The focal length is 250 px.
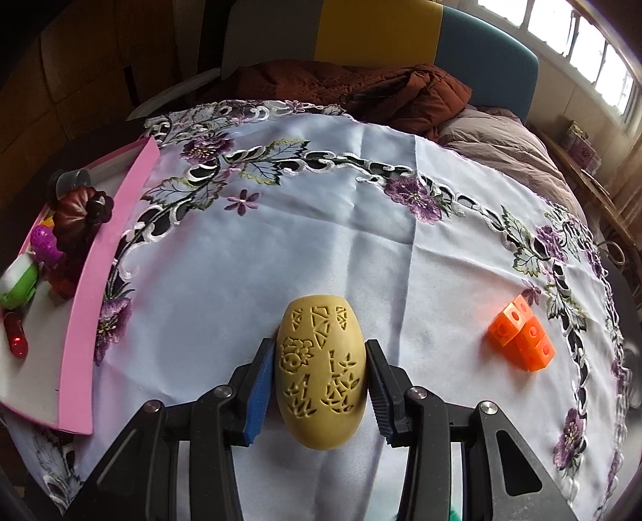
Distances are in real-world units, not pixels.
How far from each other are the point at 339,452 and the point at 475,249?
19.0 cm

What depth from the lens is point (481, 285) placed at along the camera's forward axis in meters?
0.166

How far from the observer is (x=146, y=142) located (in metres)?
0.202

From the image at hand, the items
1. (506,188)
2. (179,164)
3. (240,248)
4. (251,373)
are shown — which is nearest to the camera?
(251,373)

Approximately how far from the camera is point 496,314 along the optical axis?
154 mm

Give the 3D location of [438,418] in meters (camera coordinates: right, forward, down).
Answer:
(0.038, 0.063, 0.044)

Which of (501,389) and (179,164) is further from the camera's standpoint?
(179,164)

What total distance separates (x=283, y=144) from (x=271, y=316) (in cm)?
19.1

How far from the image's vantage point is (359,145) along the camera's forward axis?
0.804 feet

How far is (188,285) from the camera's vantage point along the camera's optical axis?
143 millimetres

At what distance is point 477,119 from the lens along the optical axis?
40.6 centimetres

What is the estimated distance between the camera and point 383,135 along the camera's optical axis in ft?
0.877

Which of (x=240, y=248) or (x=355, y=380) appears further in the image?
(x=240, y=248)

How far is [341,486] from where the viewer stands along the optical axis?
0.304 ft

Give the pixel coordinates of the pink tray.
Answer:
(86,304)

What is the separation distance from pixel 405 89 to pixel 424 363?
53.3 cm

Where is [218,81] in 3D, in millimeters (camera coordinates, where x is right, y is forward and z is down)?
(-393, 668, -774)

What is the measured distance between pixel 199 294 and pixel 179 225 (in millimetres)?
74
